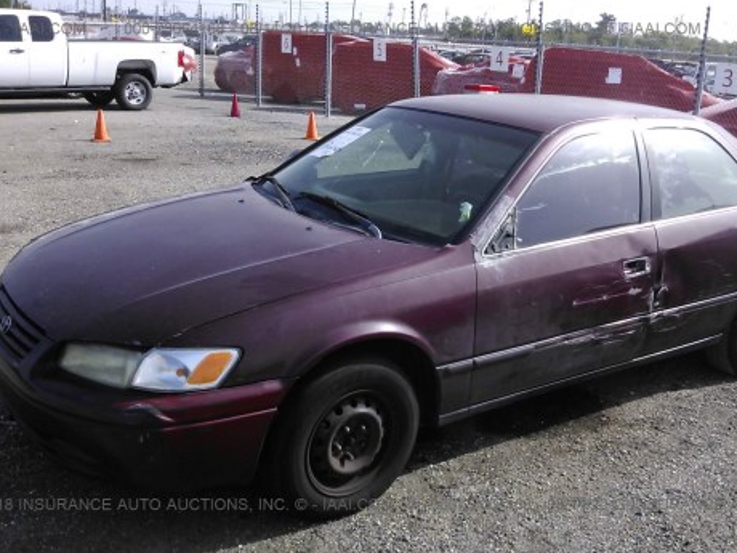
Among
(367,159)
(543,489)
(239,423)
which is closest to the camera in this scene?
(239,423)

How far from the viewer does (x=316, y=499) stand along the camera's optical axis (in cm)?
327

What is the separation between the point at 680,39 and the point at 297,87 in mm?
29479

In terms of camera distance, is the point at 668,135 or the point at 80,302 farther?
the point at 668,135

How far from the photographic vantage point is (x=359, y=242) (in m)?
3.59

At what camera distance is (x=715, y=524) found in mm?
3463

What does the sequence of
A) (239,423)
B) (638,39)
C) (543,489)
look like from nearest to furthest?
(239,423)
(543,489)
(638,39)

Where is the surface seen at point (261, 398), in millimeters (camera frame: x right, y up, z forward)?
(-376, -431, 3029)

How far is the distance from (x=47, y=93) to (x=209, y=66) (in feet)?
77.7

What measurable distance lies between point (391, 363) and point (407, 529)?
2.18 feet

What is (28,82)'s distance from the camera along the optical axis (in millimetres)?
16583

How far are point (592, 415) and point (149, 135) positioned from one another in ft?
38.1

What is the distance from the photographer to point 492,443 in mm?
4099

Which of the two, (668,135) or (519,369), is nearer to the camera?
(519,369)

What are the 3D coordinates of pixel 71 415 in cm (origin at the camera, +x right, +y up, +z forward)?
(-101, -48, 295)

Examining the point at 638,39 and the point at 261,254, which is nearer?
the point at 261,254

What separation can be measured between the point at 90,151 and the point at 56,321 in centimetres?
989

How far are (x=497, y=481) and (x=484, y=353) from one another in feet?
1.97

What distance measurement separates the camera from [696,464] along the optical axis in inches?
157

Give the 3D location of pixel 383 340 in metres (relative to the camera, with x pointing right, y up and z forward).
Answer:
(0.06, -0.25, 3.32)

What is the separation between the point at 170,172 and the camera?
10.9 metres

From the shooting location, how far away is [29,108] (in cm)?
1836

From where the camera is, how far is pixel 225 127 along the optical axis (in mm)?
16423
